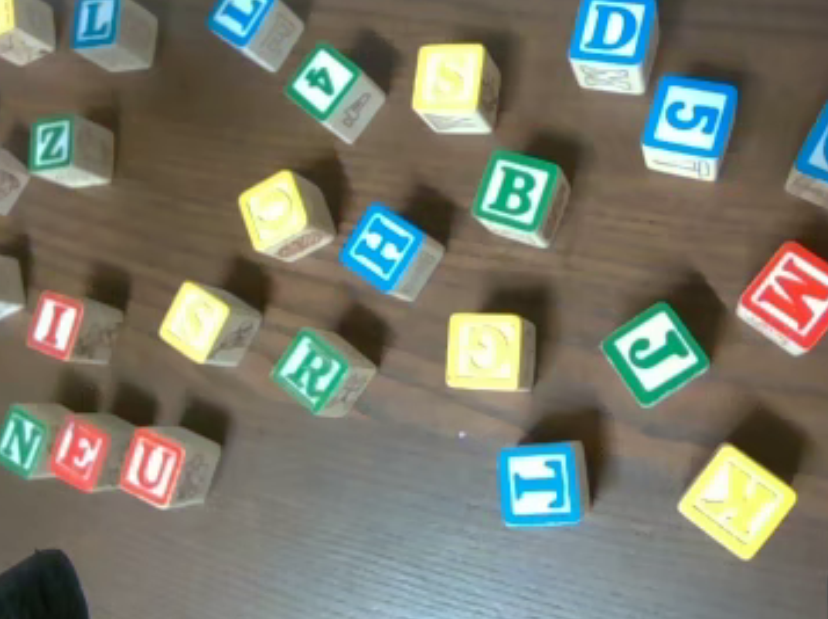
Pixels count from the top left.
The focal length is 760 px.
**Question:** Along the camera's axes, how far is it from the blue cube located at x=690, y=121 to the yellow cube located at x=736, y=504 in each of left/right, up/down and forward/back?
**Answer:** Right by 0.9 cm, then down by 14.2 cm, then back by 2.2 cm

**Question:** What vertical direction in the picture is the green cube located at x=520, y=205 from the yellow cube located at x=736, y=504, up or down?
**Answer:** Up

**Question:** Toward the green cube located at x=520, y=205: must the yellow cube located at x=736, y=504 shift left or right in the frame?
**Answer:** Left

